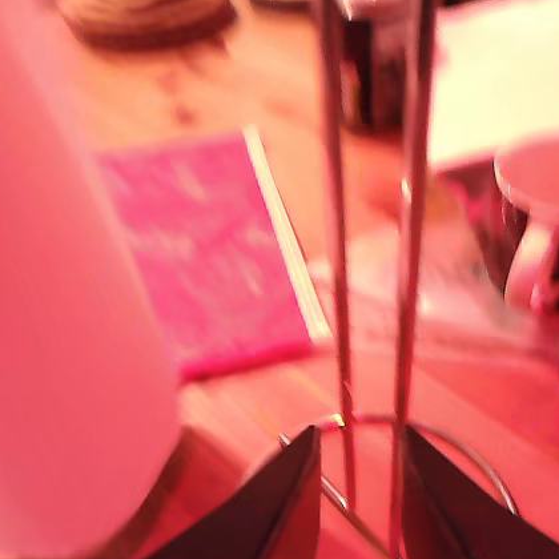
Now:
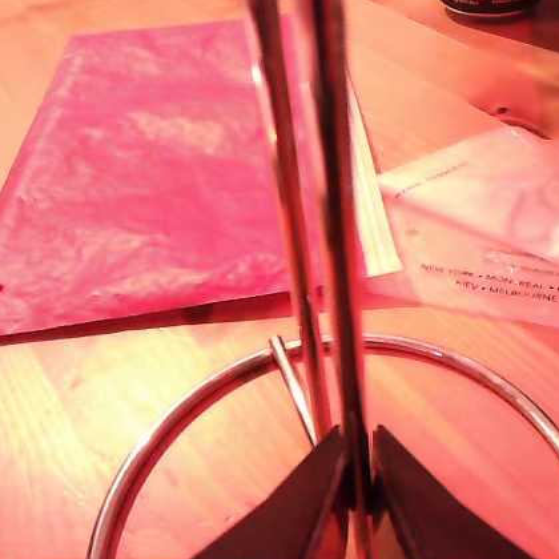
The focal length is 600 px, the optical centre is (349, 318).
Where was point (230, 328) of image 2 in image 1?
[227, 381]
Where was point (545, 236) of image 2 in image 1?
[416, 299]
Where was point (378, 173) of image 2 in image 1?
[306, 262]
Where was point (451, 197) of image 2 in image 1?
[357, 277]
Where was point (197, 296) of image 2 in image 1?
[201, 362]
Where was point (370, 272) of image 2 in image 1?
[311, 334]
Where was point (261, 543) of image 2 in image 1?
on the gripper
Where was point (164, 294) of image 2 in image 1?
[179, 363]
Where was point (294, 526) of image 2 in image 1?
on the gripper
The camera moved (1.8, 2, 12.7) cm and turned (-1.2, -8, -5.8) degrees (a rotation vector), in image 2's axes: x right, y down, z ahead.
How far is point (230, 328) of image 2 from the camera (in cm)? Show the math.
In image 1: (227, 381)
Lens distortion: small
With the camera's turn undone = (227, 381) rotated by (1.2, 8, 5.8) degrees = (307, 359)
Disparity in x = 307 - 230 = 77 px
Pixels from centre = 307 - 349 = -42 px
Depth = (focal length × move right - pixels from centre × move ahead) / disparity = (600 × 1.8 - (-42) × 12.7) / 77 = (1080 - (-533.4)) / 77 = 1613.4 / 77 = 21.0 cm
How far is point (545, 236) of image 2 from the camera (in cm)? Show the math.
In image 1: (416, 299)
Lens distortion: small
With the camera's turn undone = (416, 299) rotated by (1.2, 8, 5.8) degrees = (505, 297)
Disparity in y = 297 - 236 = 61 px
Pixels from centre = 297 - 318 = -21 px
Depth = (focal length × move down - pixels from centre × move ahead) / disparity = (600 × 2 - (-21) × 12.7) / 61 = (1200 - (-266.7)) / 61 = 1466.7 / 61 = 24.0 cm
